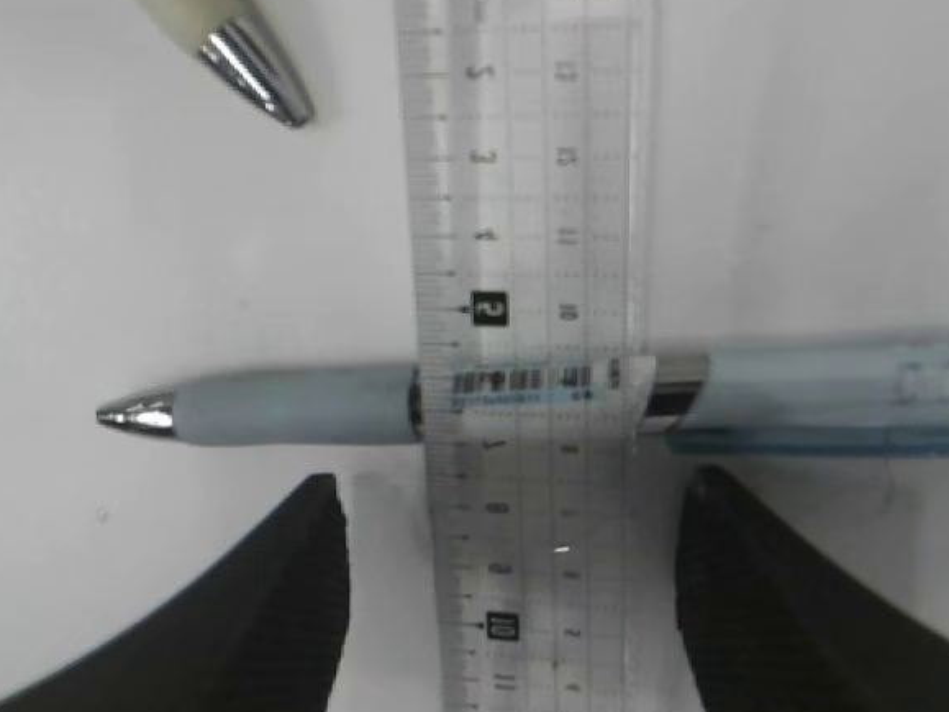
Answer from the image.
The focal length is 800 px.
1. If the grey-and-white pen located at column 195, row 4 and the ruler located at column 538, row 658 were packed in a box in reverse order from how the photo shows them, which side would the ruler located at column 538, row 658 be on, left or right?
left
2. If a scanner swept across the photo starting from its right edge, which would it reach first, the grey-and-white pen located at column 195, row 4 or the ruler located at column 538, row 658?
the ruler
